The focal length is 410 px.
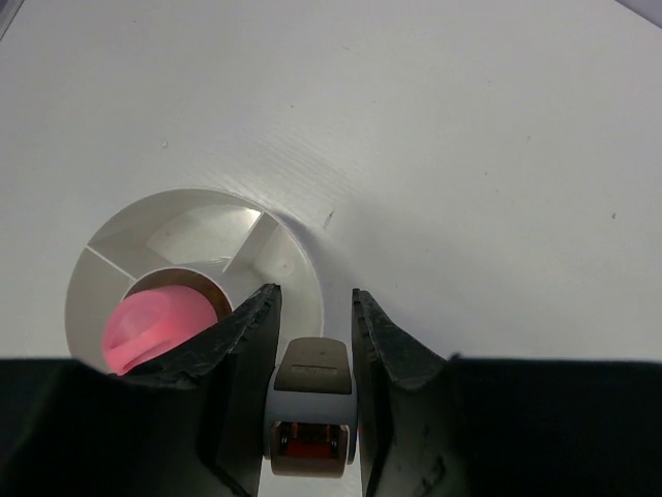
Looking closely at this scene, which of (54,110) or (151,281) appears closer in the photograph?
(151,281)

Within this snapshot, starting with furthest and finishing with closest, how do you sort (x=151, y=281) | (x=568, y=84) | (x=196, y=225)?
(x=568, y=84) > (x=196, y=225) > (x=151, y=281)

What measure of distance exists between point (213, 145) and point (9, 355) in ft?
0.773

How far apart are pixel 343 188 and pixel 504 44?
0.172 meters

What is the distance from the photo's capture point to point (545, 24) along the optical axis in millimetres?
320

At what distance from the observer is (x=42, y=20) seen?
32.1 cm

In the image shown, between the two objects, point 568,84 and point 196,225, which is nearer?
point 196,225

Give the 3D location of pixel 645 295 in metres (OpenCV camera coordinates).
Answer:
(0.251, 0.035, 0.321)

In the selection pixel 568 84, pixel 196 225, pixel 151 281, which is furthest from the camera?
pixel 568 84

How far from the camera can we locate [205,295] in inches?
7.76

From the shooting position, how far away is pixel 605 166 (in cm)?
32.0

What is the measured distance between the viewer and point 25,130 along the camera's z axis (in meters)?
0.322

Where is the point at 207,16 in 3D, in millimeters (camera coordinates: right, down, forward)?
(-99, -188, 321)

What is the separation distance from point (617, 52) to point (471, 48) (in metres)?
0.116

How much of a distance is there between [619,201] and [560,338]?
0.389ft

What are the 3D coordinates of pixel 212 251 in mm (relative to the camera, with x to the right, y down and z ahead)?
(-86, -1, 296)

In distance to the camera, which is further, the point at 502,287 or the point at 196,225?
the point at 502,287

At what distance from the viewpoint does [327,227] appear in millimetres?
321

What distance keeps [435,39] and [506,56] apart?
0.189 feet

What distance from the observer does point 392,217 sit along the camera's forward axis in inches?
12.63

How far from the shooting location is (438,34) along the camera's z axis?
0.320 metres

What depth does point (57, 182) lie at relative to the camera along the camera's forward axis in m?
0.322

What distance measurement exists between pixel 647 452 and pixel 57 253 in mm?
380

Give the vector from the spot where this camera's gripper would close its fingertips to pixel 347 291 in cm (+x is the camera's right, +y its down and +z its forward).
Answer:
(1.9, 1.4, 17.2)

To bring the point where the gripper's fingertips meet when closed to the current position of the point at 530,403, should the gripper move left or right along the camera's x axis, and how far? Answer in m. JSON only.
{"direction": "right", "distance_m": 0.022}

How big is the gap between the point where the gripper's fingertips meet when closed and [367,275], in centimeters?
17.5

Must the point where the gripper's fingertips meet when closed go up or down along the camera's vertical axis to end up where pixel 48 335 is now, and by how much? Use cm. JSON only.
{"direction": "down", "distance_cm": 5.1}
